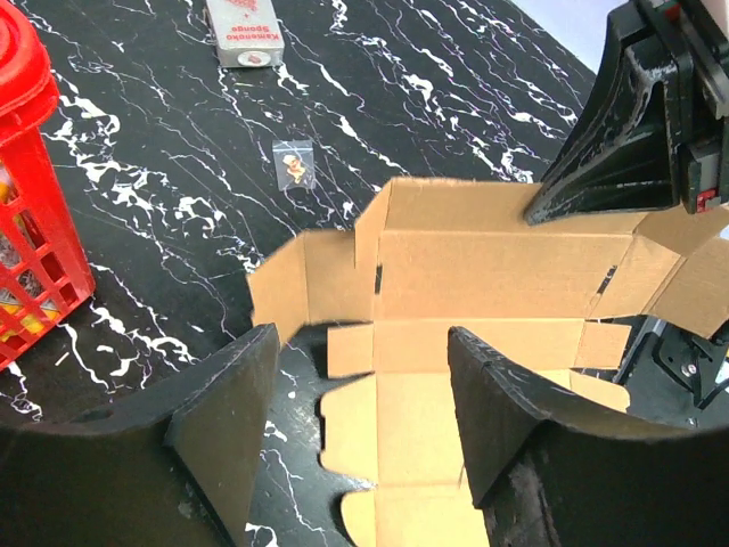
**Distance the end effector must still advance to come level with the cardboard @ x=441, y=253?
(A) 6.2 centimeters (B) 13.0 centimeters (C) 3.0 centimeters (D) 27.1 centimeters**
B

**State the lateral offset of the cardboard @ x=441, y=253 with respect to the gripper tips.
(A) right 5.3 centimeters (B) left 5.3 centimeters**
A

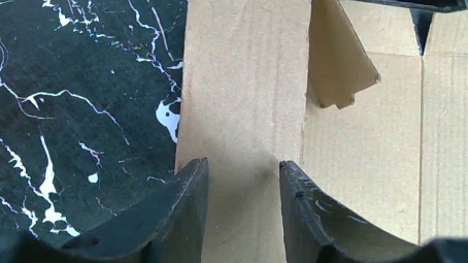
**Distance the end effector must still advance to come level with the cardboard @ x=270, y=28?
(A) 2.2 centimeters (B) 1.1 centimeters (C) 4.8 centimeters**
C

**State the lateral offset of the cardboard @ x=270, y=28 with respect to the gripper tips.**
right 1.1 centimeters

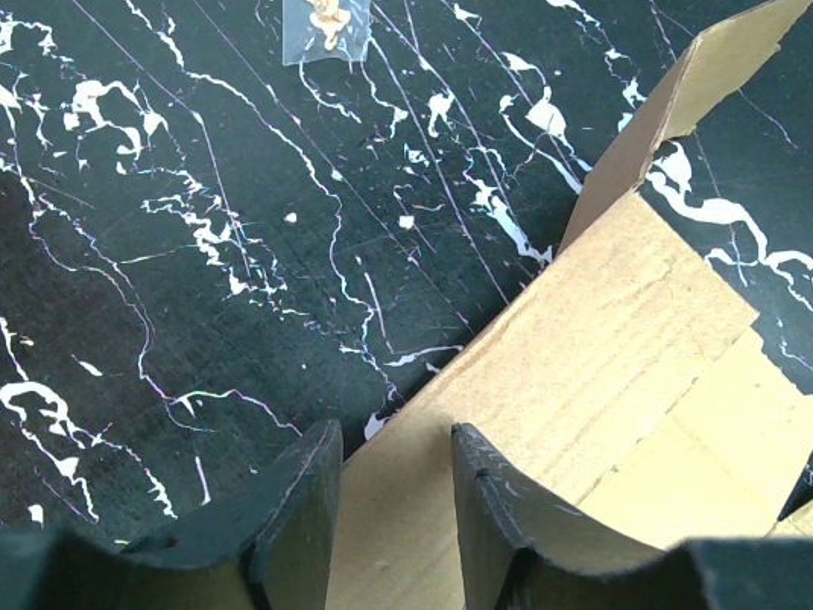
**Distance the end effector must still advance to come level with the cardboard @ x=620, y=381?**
1.5 centimeters

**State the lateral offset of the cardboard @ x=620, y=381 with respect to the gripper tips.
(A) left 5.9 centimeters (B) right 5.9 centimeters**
B

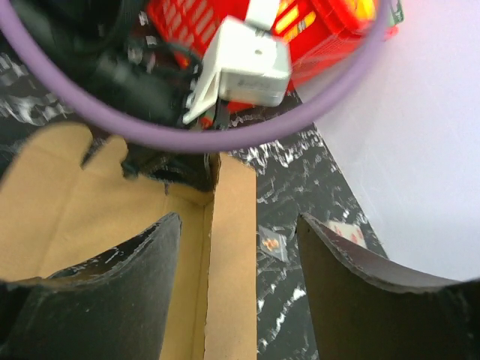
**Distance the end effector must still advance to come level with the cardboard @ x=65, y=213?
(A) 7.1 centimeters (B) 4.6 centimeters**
A

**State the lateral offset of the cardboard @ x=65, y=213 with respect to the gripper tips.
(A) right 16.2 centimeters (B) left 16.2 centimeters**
B

